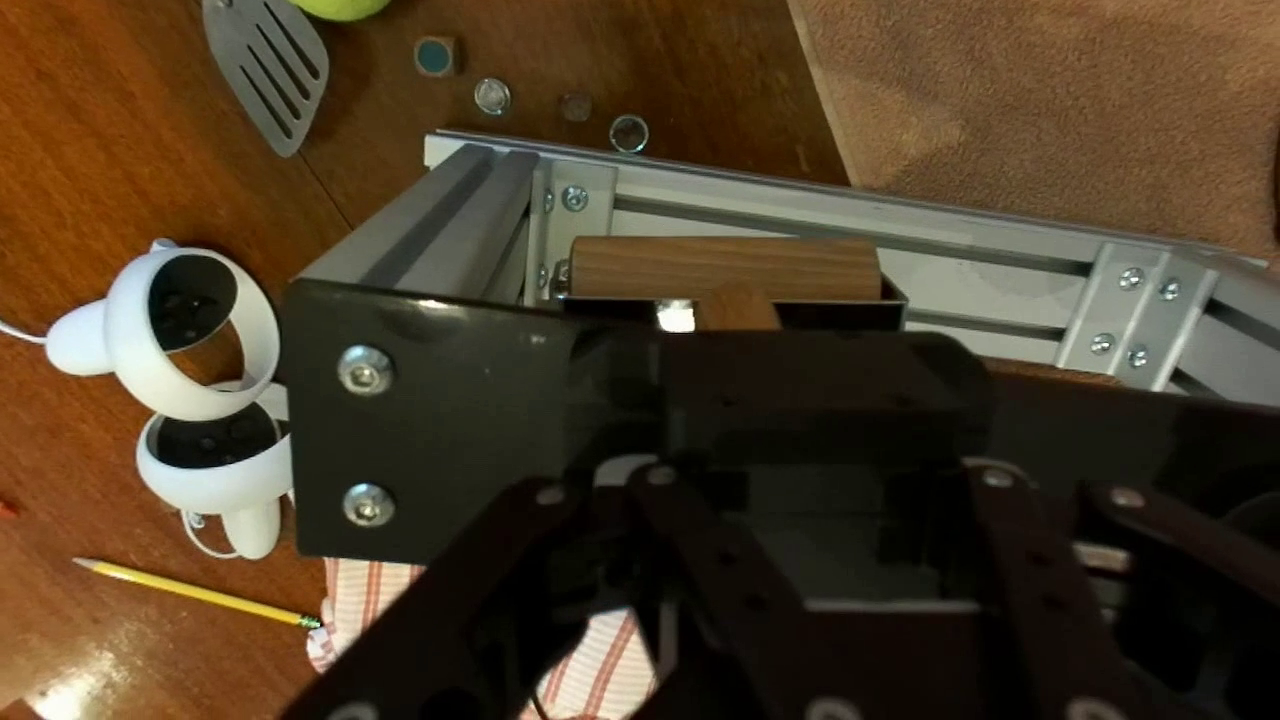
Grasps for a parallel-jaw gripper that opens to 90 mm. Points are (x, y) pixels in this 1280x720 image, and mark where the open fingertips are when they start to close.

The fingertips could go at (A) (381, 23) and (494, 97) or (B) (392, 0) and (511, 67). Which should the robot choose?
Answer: A

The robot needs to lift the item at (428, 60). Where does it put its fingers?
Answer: [[401, 59], [479, 54]]

